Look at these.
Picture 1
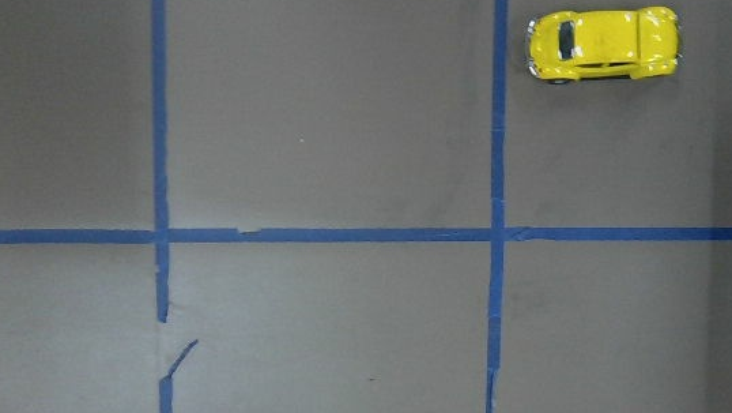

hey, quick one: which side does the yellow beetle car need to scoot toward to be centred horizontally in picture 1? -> left
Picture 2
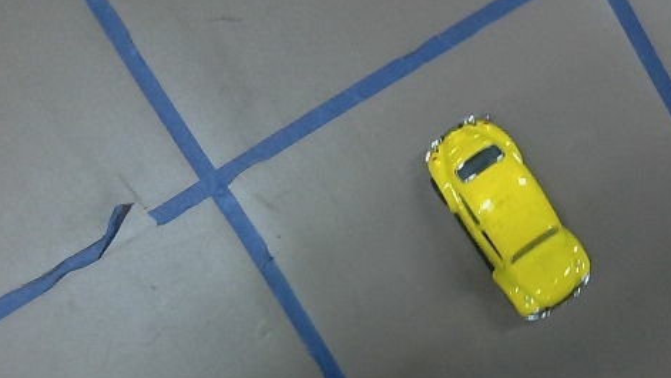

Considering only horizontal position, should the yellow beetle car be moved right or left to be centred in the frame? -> left
